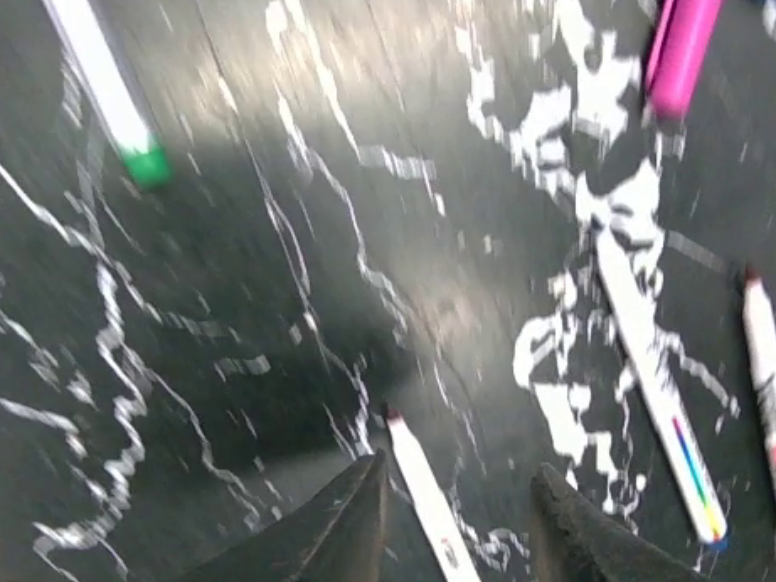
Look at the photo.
State whether the thin white marker pen at (660, 391) lies to the right or left of the green cap at (147, 167) as seen in the image. right
The thin white marker pen at (660, 391) stays where it is. Does the green cap at (147, 167) need to move up or down in the image to get there? down
